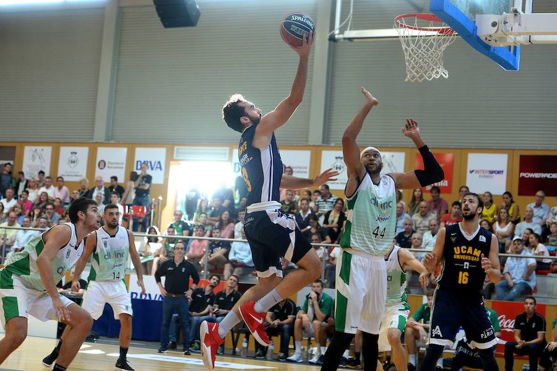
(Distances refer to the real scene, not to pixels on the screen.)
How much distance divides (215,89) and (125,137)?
3310 millimetres

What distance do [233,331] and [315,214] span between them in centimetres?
326

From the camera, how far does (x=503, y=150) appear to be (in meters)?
17.0

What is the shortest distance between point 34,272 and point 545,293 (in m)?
8.44

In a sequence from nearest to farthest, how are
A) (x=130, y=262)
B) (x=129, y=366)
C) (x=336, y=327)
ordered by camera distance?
(x=336, y=327) → (x=129, y=366) → (x=130, y=262)

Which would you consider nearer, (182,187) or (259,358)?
(259,358)

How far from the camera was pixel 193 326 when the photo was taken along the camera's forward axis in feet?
41.3

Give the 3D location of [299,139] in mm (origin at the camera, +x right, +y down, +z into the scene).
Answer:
(614, -1316, 19172)

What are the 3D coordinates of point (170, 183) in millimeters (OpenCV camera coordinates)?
(-3283, -56, 20281)

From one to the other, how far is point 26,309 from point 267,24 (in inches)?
589

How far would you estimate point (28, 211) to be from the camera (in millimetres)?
17828

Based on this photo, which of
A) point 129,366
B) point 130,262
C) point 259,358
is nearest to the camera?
point 129,366

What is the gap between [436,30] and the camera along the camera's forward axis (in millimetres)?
9188

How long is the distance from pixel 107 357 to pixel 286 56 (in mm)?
11674

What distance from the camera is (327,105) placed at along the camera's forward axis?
18953 mm

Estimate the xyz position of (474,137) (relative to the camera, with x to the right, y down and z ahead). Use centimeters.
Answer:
(514, -127, 1752)

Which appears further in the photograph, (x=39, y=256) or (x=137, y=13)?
(x=137, y=13)

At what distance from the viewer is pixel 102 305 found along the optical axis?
940 cm

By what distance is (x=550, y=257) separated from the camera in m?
11.3

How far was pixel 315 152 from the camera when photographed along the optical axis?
61.0ft

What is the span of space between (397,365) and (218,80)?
13.9 m

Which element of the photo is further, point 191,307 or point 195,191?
point 195,191

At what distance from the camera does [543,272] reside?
11375mm
